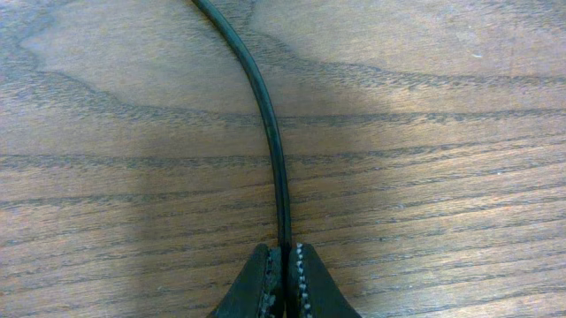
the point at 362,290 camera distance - 9.8cm
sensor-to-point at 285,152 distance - 10.3cm
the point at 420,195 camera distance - 10.2cm
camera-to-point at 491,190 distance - 10.3cm
